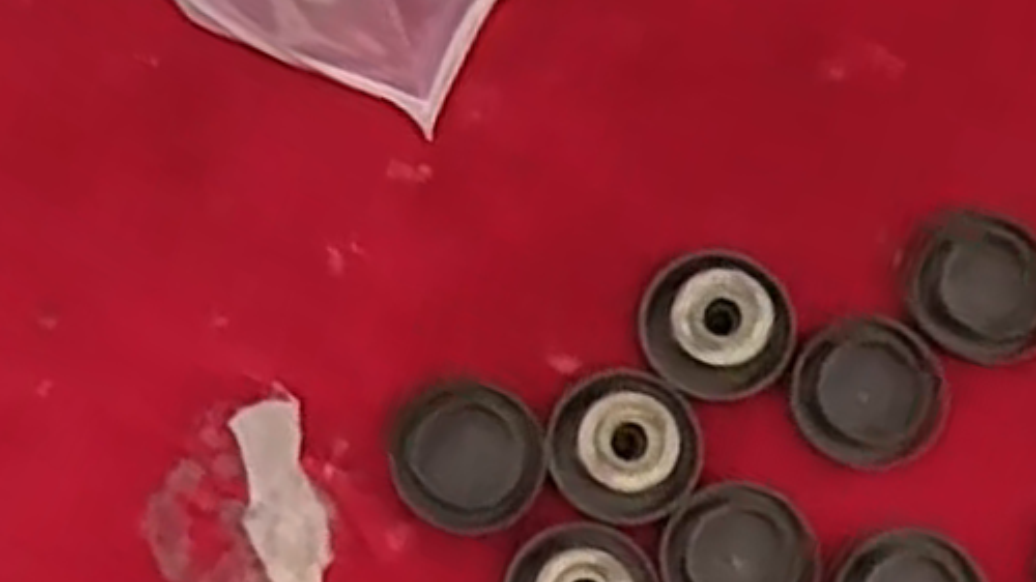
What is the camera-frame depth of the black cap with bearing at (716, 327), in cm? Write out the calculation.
Edge pixels: (636, 326), (795, 326)
Real size across the view ≈ 3.5 cm
Size in pixels = 795 - 636 = 159 px
Focal length ≈ 1580 px
Depth = focal length × real size / size in pixels = 1580 × 3.5 / 159 = 34.8 cm
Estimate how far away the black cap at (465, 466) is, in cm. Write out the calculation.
Edge pixels: (388, 454), (544, 454)
Real size across the view ≈ 3.4 cm
Size in pixels = 544 - 388 = 156 px
Depth = focal length × real size / size in pixels = 1580 × 3.4 / 156 = 34.4 cm
